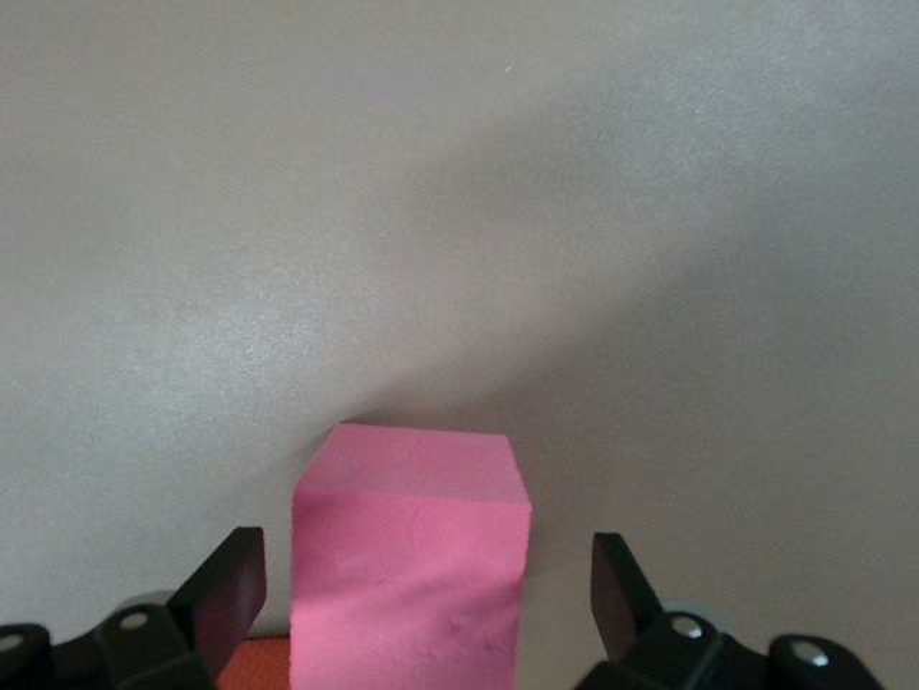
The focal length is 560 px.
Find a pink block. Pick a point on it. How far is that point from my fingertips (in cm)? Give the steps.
Where the fingertips would meet: at (429, 561), depth ≈ 16.4 cm
Pink block: at (412, 518), depth ≈ 13.9 cm
Forward = object depth - fingertip depth = 13.9 - 16.4 = -2.5 cm
Right of the fingertips ≈ -0.2 cm
Down from the fingertips ≈ -2.0 cm
Distance = √(forward² + right² + down²) = √((-2.5)² + (-0.2)² + (-2.0)²) = 3.2 cm
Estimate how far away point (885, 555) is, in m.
0.207
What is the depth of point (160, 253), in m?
0.186
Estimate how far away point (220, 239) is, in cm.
18.5
